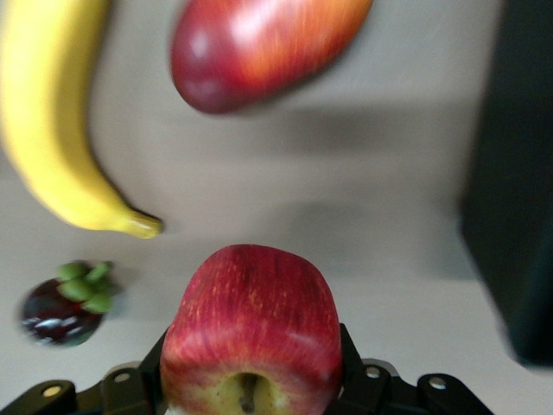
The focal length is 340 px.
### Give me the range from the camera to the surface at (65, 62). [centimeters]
19.3 centimeters

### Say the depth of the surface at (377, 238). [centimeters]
25.0 centimeters

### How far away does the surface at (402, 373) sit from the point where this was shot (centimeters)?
31.2 centimeters

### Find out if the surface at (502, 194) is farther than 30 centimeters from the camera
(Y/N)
N

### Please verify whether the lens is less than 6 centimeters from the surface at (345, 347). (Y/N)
N

